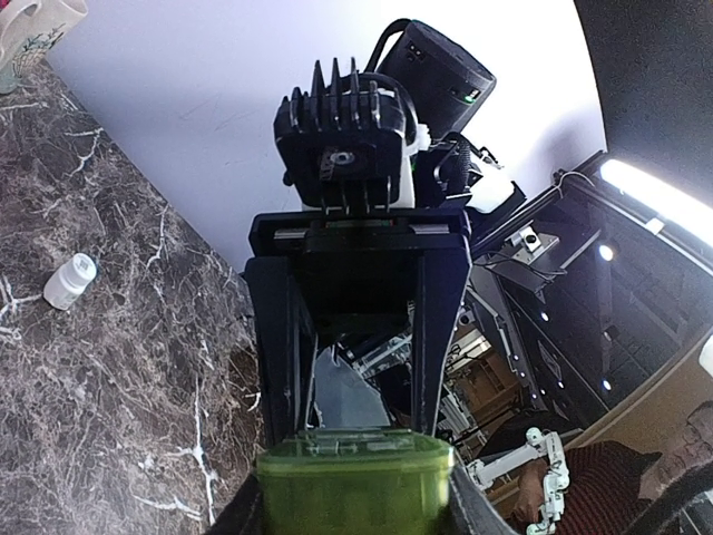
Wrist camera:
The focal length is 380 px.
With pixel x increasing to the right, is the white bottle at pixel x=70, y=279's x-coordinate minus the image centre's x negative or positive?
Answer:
negative
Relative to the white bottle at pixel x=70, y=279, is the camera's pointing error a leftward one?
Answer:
no
